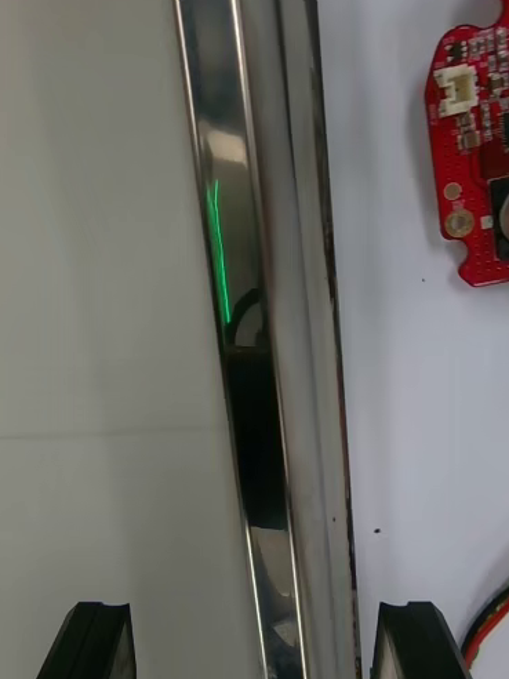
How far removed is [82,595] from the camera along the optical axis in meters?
0.170

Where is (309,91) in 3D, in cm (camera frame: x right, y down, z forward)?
(1.1, -5.1, 11.3)

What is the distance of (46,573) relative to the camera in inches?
6.72

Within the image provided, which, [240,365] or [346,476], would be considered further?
[346,476]

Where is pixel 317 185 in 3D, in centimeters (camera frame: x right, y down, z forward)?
(1.4, -3.3, 11.7)

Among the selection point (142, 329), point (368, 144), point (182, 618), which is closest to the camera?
point (368, 144)

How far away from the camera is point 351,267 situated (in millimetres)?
127

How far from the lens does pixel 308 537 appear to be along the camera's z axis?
0.119m

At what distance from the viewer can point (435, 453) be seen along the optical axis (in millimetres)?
135

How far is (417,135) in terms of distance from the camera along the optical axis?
0.118 m

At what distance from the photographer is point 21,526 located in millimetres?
168

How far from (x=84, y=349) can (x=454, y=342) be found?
0.096 m

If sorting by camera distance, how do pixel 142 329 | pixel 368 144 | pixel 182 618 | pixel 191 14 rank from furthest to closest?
pixel 182 618 → pixel 142 329 → pixel 368 144 → pixel 191 14

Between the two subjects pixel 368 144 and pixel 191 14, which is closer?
pixel 191 14

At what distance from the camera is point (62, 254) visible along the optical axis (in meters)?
0.143

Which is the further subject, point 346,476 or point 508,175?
point 346,476

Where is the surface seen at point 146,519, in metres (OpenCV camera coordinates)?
(-0.032, 0.053, 0.158)

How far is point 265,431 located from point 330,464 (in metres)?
0.026

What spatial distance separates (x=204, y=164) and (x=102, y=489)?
0.103 meters

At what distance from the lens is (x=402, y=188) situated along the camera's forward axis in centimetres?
12.1

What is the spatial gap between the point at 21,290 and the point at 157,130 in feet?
0.186

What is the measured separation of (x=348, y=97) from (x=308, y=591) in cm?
10.9

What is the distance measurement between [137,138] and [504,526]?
0.133 m
